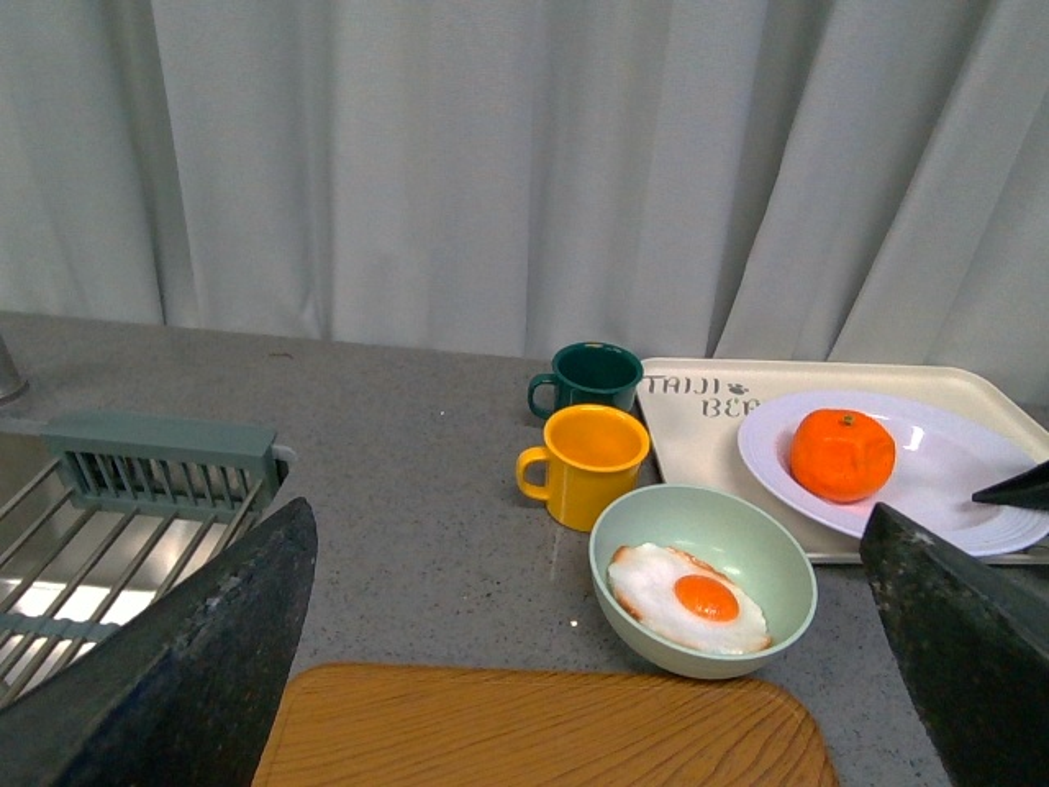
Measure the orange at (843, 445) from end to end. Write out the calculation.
Physical size ≈ 7.4 cm
Edge pixels: (839, 502), (846, 411)
Size in pixels = √((846 - 839)² + (502 - 411)²) = 91 px
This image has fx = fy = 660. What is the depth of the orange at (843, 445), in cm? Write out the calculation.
Distance = focal length × physical size / size in pixels = 660 × 7.4 / 91 = 53.7 cm
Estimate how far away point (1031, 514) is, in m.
0.504
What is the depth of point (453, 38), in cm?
52.7
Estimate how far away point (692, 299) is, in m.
0.641
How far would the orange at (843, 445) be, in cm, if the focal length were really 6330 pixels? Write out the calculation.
Distance = focal length × physical size / size in pixels = 6330 × 7.4 / 91 = 514.7 cm
